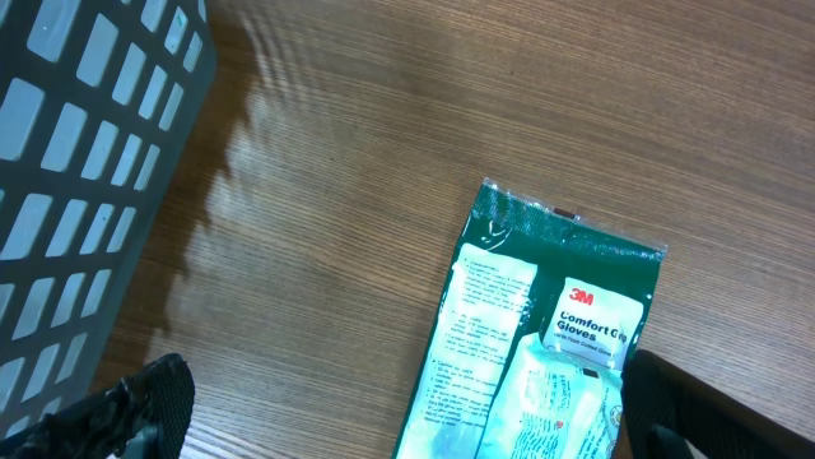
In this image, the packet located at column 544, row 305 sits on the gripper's right.
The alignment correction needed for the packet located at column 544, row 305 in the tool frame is 3.5 inches to the right and 3.6 inches down.
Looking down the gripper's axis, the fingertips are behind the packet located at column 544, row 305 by 5.9 inches.
